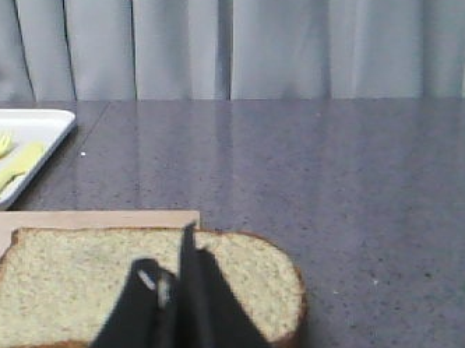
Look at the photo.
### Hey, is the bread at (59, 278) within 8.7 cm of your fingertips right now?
Nope.

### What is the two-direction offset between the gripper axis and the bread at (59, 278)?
5.1 cm left, 10.7 cm down.

